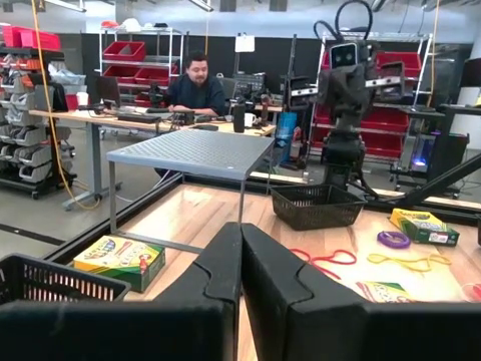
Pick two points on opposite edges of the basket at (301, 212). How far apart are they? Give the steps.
Physical size ~ 16.6 cm
Edges: (273, 208), (362, 205)
Size in the image = sqrt((362 - 273)**2 + (208 - 205)**2) = 89 px
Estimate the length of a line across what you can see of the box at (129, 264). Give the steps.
Physical size ~ 10.2 cm
Edges: (81, 252), (158, 271)
Size in the image = sqrt((158 - 81)**2 + (271 - 252)**2) = 79 px
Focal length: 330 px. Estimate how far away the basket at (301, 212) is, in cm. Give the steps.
Depth = focal length * physical size / size in the image = 330 * 16.6 / 89 = 61.6 cm
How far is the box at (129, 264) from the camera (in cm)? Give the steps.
Depth = focal length * physical size / size in the image = 330 * 10.2 / 79 = 42.6 cm
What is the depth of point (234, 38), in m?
4.07
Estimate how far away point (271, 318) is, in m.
0.07
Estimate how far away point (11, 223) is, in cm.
229.1
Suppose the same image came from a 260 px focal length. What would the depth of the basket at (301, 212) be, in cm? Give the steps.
Depth = focal length * physical size / size in the image = 260 * 16.6 / 89 = 48.5 cm
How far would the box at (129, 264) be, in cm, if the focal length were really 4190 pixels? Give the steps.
Depth = focal length * physical size / size in the image = 4190 * 10.2 / 79 = 541.0 cm
